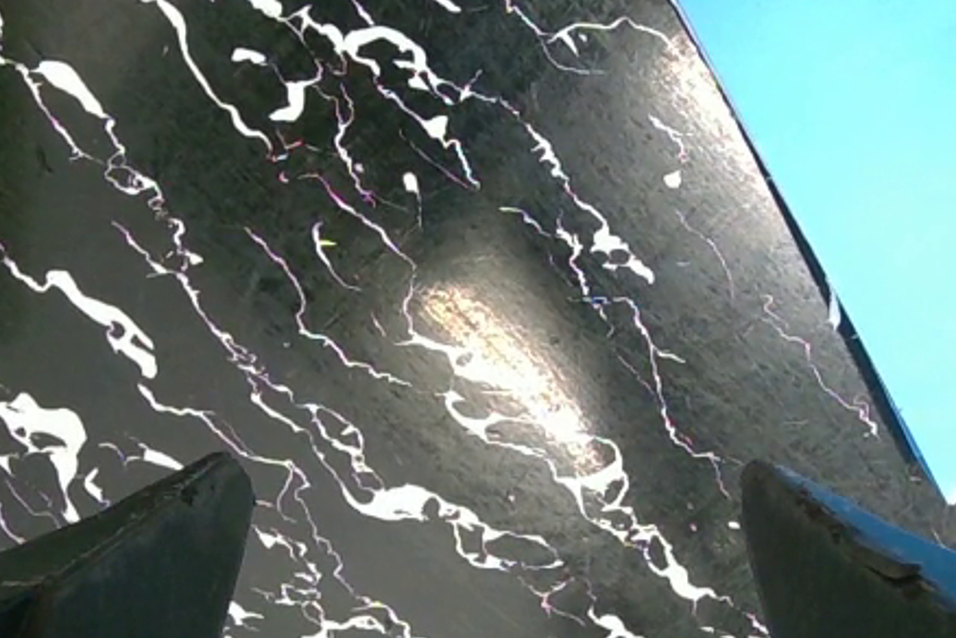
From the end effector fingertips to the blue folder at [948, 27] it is 0.224 meters.
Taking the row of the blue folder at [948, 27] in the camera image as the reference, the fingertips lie below it.
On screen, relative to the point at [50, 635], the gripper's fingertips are higher.
